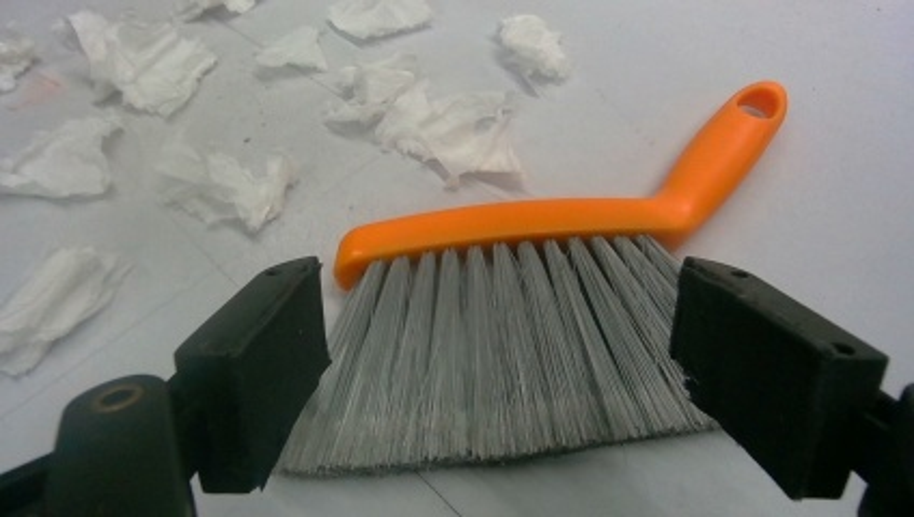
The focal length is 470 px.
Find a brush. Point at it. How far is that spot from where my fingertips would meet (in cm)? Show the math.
Where the fingertips would meet: pixel (492, 294), depth ≈ 11.2 cm
Brush: pixel (499, 337), depth ≈ 13.2 cm
Forward = object depth − fingertip depth = 13.2 − 11.2 = 2.0 cm
Right of the fingertips ≈ 0.3 cm
Down from the fingertips ≈ 1.4 cm
Straight-line distance = √(forward² + right² + down²) = √(2.0² + 0.3² + 1.4²) = 2.5 cm
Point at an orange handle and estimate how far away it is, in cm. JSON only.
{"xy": [721, 154], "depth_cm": 17.6}
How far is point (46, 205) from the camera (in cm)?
17.7
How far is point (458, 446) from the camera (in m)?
0.116
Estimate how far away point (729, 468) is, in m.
0.125
